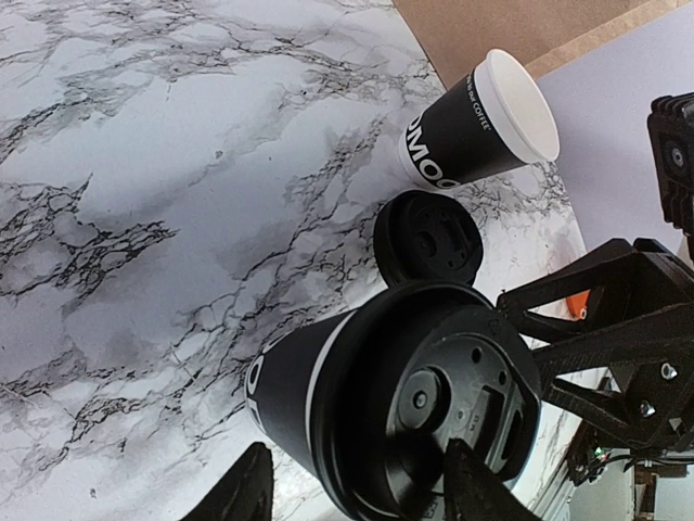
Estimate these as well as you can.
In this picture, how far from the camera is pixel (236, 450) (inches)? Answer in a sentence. The distance between the lens and pixel (236, 450) is 6.8 in.
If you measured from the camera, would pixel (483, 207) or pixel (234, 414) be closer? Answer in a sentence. The nearer to the camera, of pixel (483, 207) and pixel (234, 414), is pixel (234, 414).
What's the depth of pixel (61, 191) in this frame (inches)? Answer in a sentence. The distance between the lens and pixel (61, 191) is 5.7 in.
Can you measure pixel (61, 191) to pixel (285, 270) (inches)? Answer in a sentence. Pixel (61, 191) and pixel (285, 270) are 5.4 in apart.
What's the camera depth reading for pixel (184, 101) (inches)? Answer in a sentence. Measured from the camera, pixel (184, 101) is 7.7 in away.
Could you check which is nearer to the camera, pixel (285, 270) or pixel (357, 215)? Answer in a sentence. In the comparison between pixel (285, 270) and pixel (357, 215), the closer to the camera is pixel (285, 270).
